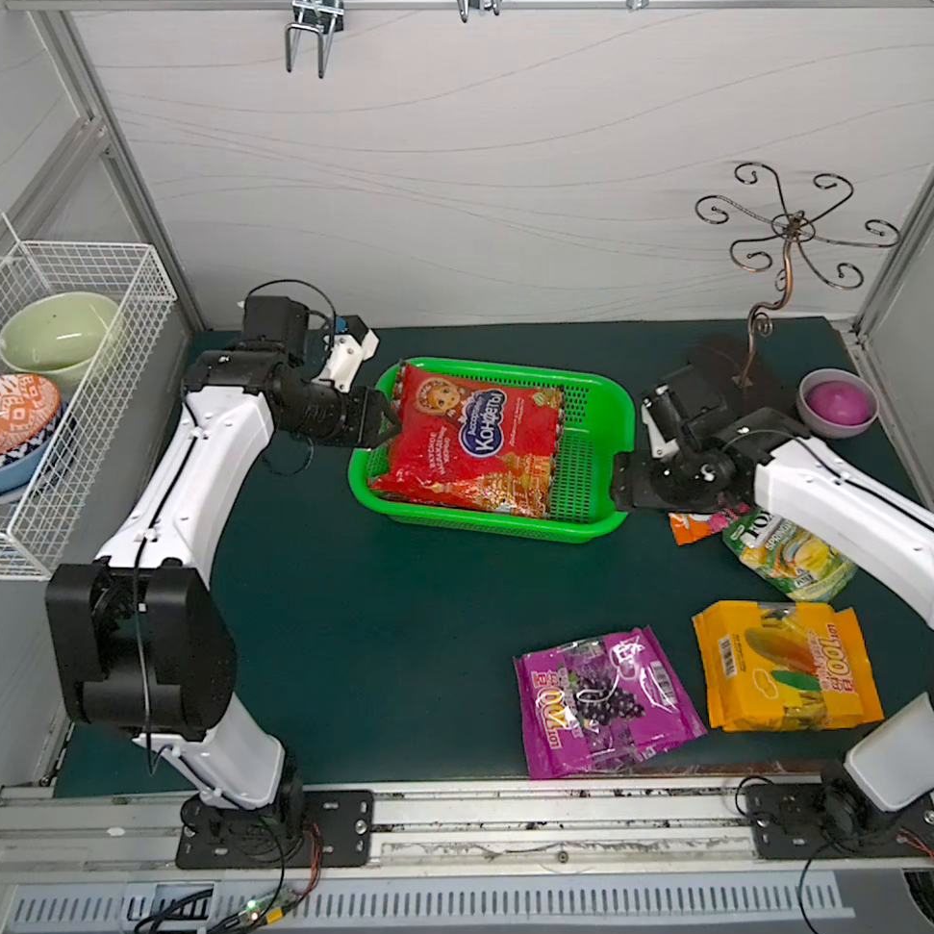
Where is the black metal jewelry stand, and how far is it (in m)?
(793, 230), 0.912 m
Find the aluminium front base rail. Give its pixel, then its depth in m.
(85, 828), 0.763 m
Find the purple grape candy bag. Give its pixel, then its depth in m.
(607, 702), 0.785 m
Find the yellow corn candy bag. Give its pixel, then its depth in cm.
(769, 666), 81.0 cm
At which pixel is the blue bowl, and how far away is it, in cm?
(9, 471), 57.9 cm
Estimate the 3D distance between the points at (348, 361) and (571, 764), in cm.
49.7
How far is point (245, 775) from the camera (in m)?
0.60
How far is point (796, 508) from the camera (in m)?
0.57
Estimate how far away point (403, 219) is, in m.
1.09
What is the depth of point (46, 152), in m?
0.88
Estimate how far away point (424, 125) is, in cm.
98.5
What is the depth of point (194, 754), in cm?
52.6
